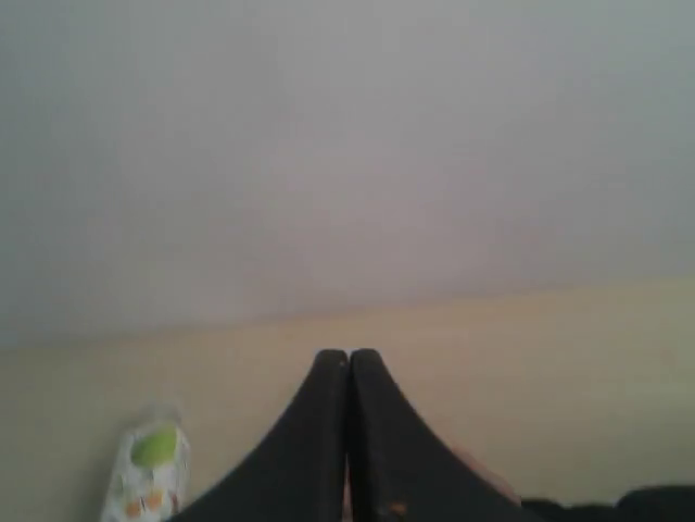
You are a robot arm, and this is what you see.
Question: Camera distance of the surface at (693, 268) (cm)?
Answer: The camera is 63.7 centimeters from the surface at (693, 268).

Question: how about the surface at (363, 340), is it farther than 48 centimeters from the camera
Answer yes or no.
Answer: yes

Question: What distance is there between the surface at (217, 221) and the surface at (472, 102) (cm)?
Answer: 32.6 centimeters

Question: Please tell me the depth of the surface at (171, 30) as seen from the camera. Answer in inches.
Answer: 20.5 inches, roughly.

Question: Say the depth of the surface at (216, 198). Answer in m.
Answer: It's 0.631 meters away.

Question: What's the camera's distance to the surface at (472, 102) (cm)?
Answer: The depth is 53.7 centimeters.

